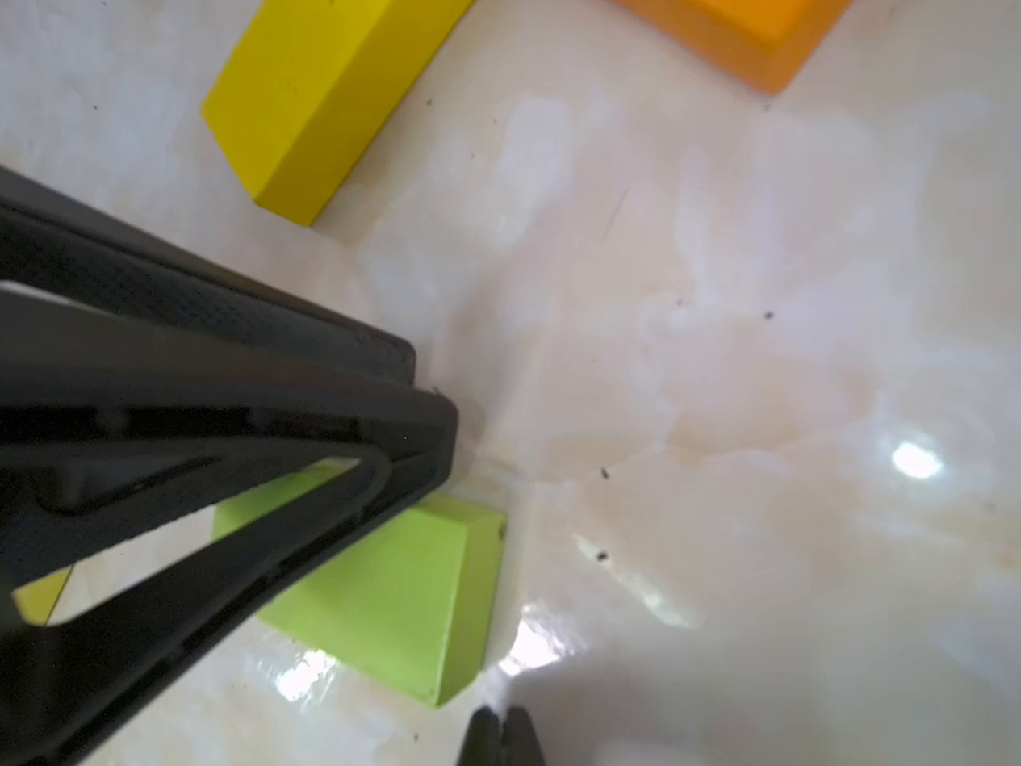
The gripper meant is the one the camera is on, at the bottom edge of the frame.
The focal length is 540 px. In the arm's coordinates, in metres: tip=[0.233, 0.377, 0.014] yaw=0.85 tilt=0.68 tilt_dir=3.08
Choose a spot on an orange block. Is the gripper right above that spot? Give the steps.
Orange block: at (755, 23)
Spot straight below the gripper: (523, 742)
Offset right in the picture ≈ 0.041 m
Offset up in the picture ≈ 0.101 m
Picture right, in the arm's axes = (cos(yaw), sin(yaw)) = (cos(0.85), sin(0.85)) = (0.660, 0.751)
Picture up, in the arm's axes = (-sin(yaw), cos(yaw)) = (-0.751, 0.660)
Move = offset right × picture right + offset up × picture up = 0.041 × (0.660, 0.751) + 0.101 × (-0.751, 0.660) = (-0.049, 0.097) m
New position = tip + move = (0.233, 0.377) + (-0.049, 0.097) = (0.184, 0.474) m
Length of the move = √((-0.049)² + 0.097²) = 0.109 m
Lined up (within 0.02 m)? 0.109 ≥ 0.02, so no
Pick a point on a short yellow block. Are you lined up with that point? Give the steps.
Short yellow block: at (341, 39)
Spot straight below the gripper: (523, 742)
Offset right in the picture ≈ -0.030 m
Offset up in the picture ≈ 0.120 m
Picture right, in the arm's axes = (cos(yaw), sin(yaw)) = (cos(0.85), sin(0.85)) = (0.660, 0.751)
Picture up, in the arm's axes = (-sin(yaw), cos(yaw)) = (-0.751, 0.660)
Move = offset right × picture right + offset up × picture up = -0.030 × (0.660, 0.751) + 0.120 × (-0.751, 0.660) = (-0.110, 0.057) m
New position = tip + move = (0.233, 0.377) + (-0.110, 0.057) = (0.123, 0.434) m
Length of the move = √((-0.110)² + 0.057²) = 0.124 m
Lined up (within 0.02 m)? 0.124 ≥ 0.02, so no
